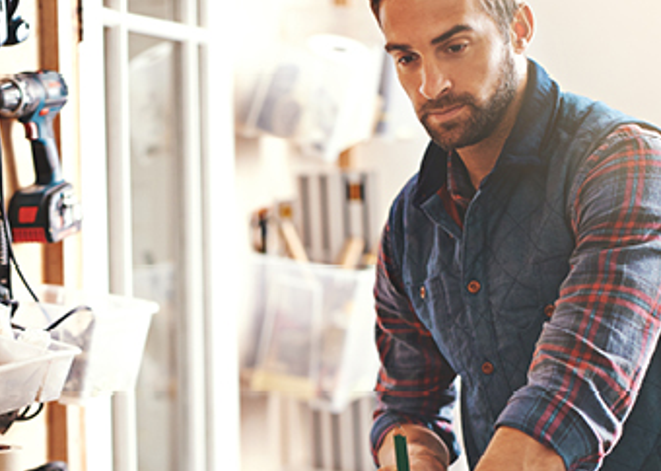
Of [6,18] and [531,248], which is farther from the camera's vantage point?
[6,18]

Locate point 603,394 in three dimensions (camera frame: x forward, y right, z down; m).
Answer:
(1.01, 0.26, 0.15)

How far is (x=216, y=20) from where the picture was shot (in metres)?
2.48

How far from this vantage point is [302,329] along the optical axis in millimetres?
2828

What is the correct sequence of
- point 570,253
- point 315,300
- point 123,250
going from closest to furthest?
point 570,253
point 123,250
point 315,300

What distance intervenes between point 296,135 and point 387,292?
1.34 m

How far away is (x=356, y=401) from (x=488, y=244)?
1.90 metres

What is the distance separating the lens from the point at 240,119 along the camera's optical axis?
2863 mm

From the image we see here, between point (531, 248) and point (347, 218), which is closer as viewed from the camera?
point (531, 248)

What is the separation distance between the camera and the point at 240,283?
2816 mm

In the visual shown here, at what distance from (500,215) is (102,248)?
971 mm

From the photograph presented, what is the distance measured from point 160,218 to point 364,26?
85 cm

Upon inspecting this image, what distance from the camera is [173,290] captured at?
247 cm

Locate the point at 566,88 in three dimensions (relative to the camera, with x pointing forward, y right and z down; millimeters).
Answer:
(2522, 562, -348)

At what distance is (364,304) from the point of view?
283 cm

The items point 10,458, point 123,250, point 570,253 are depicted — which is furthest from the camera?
point 123,250

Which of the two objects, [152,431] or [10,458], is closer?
[10,458]

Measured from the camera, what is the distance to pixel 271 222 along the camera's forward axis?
2989 millimetres

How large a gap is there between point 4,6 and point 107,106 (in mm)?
521

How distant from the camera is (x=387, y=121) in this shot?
3.03 meters

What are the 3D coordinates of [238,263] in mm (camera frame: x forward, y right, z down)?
(2842, -247, 76)

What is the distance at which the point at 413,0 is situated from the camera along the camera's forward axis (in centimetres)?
132

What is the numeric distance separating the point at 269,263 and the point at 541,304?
62.6 inches
